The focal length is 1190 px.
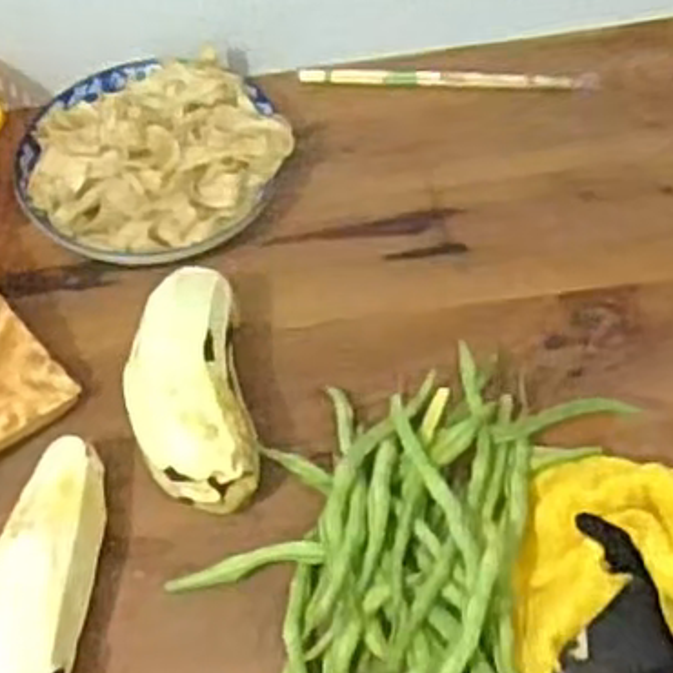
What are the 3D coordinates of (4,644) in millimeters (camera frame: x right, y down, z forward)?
(-162, 150, 571)

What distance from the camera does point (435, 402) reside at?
65.5 cm

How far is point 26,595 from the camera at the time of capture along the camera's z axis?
581 millimetres

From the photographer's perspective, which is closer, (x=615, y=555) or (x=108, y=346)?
(x=615, y=555)

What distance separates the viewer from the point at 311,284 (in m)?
0.744

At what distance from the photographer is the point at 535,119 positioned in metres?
0.820

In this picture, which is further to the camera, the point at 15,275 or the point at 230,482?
the point at 15,275

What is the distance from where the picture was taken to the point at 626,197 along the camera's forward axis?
0.782 meters

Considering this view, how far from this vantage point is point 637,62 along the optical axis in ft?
2.822

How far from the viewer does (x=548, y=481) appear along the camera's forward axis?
25.67 inches

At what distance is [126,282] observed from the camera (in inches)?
30.11

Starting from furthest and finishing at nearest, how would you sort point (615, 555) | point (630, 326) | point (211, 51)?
point (211, 51), point (630, 326), point (615, 555)

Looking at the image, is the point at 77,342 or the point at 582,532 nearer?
the point at 582,532

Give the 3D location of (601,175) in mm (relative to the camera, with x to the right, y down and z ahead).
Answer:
(173, -105, 793)

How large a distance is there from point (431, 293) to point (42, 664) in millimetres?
329

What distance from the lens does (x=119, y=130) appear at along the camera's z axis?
0.753m

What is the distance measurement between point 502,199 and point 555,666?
0.320m

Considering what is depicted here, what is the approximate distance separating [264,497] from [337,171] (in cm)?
24.4

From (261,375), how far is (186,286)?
0.233ft

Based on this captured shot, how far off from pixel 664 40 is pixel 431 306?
0.298 m

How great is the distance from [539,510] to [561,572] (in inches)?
1.41

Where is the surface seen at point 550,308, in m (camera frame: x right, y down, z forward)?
(0.131, -0.017, 0.742)

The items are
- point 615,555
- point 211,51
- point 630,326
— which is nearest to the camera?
point 615,555
